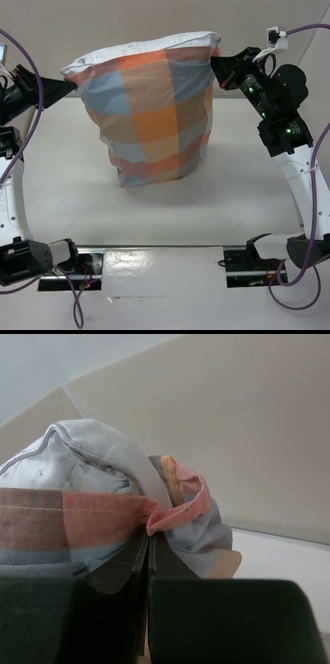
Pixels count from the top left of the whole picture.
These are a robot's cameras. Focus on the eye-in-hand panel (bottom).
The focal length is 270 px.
less depth (the spot at [292, 420] vs the pillow at pixel [53, 468]) = The pillow at pixel [53, 468].
camera range to the pillowcase at pixel [39, 516] = 134 millimetres.
closest between the spot at [234, 535] and the spot at [325, 505] = The spot at [325, 505].
camera depth of the spot at [74, 442] = 138 millimetres.
camera range gap the spot at [301, 371] over the spot at [76, 563] = 287 millimetres.
the spot at [299, 404] depth from viewpoint = 458 millimetres.
the pillowcase at pixel [39, 516]–the pillow at pixel [53, 468] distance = 25 millimetres.
